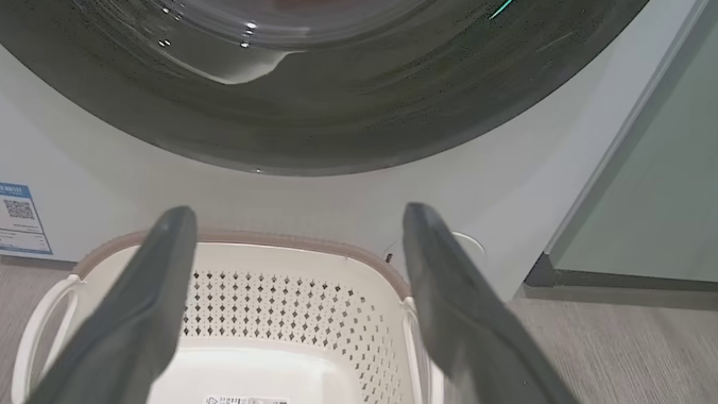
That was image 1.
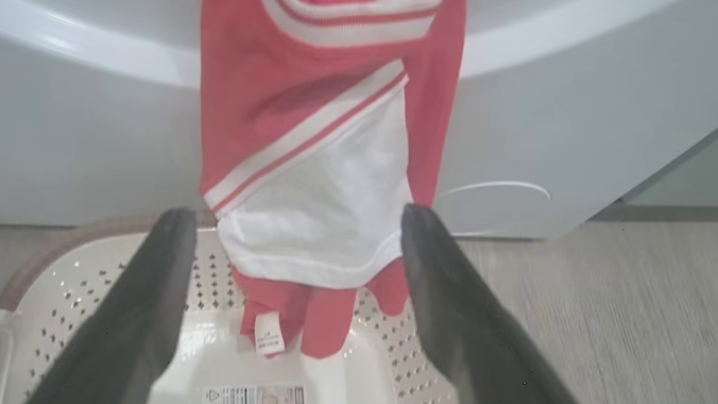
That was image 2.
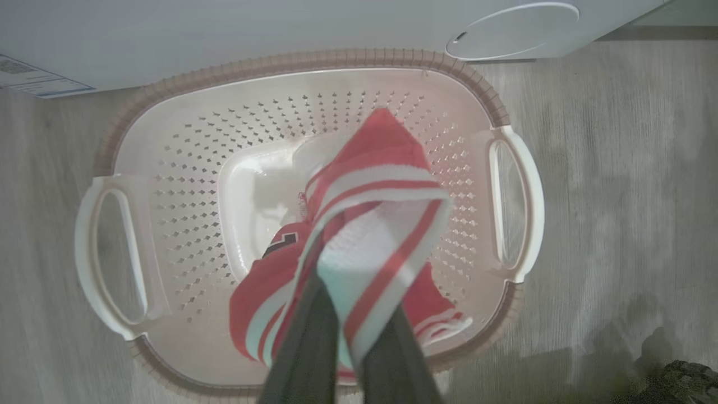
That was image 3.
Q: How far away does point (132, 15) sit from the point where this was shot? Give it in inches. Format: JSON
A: {"estimate_in": 7.5}
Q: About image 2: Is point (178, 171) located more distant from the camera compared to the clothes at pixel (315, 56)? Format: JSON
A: {"estimate": true}
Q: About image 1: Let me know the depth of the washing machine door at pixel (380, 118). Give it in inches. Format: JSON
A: {"estimate_in": 16.2}
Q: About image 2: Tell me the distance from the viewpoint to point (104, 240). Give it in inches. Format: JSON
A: {"estimate_in": 13.2}
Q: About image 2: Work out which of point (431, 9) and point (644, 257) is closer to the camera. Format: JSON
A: {"estimate": "point (431, 9)"}
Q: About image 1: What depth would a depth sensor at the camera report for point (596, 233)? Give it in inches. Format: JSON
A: {"estimate_in": 23.4}
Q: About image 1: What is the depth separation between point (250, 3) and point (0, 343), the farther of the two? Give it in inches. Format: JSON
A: {"estimate_in": 4.3}
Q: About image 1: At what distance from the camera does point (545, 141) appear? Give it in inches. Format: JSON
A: {"estimate_in": 19.0}
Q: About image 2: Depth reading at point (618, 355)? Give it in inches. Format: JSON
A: {"estimate_in": 21.3}
